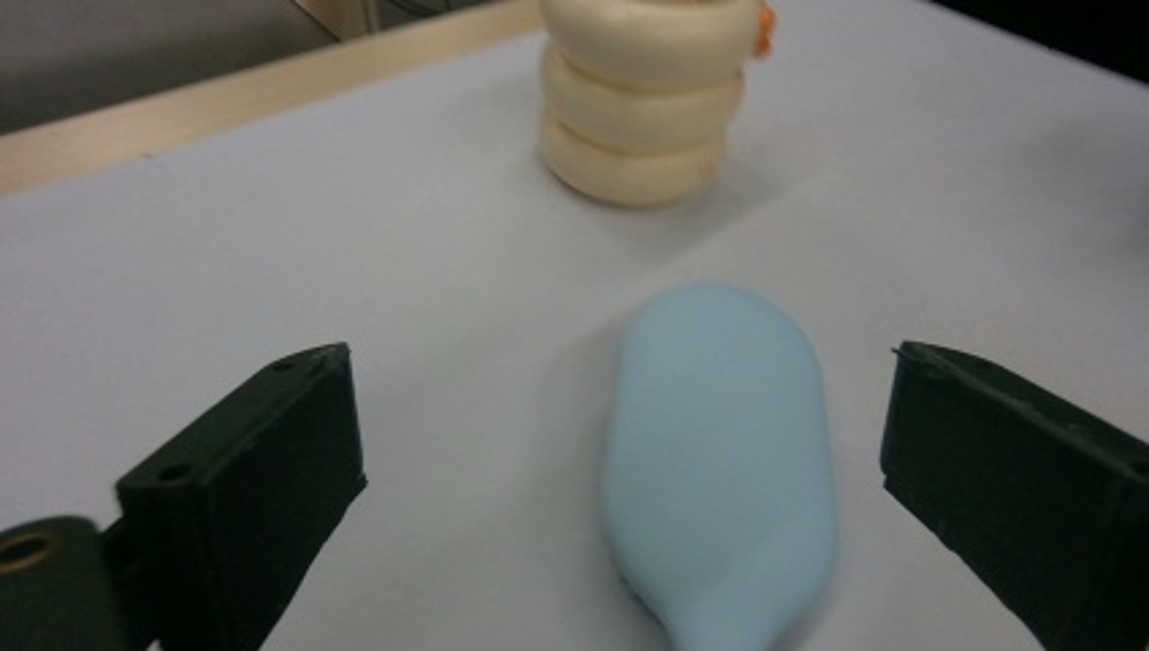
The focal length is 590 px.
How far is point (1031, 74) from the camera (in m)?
0.44
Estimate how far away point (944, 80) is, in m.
0.43
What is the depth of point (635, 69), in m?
0.25
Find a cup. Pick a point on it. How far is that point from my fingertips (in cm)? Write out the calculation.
Where the fingertips would meet: pixel (624, 364), depth ~ 11.4 cm
Cup: pixel (640, 109), depth ~ 26.4 cm
Ahead = object depth - fingertip depth = 26.4 - 11.4 = 15.0 cm
Right of the fingertips ~ 2.0 cm
Down from the fingertips ~ -10.5 cm
Straight-line distance = sqrt(ahead**2 + right**2 + down**2) = sqrt(15.0**2 + 2.0**2 + (-10.5)**2) = 18.4 cm
